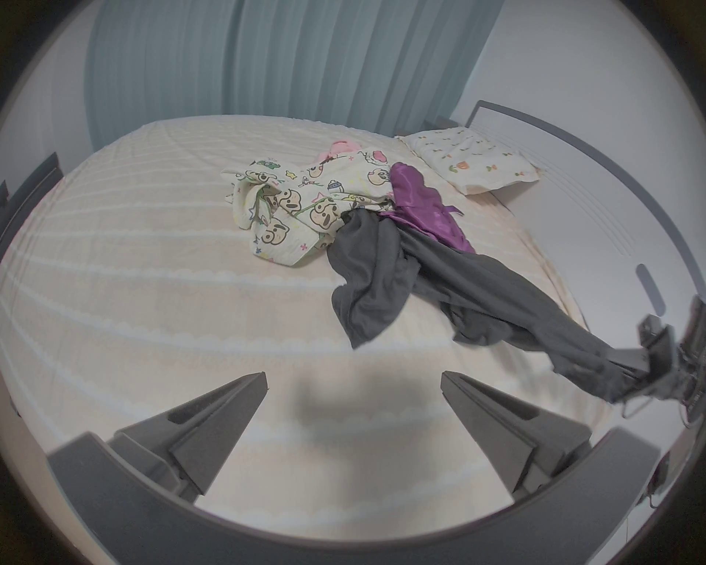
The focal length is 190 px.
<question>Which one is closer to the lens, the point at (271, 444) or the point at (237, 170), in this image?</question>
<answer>The point at (271, 444)</answer>
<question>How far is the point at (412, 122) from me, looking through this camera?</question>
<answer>117.2 cm</answer>
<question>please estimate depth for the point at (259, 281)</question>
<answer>21.2 cm</answer>
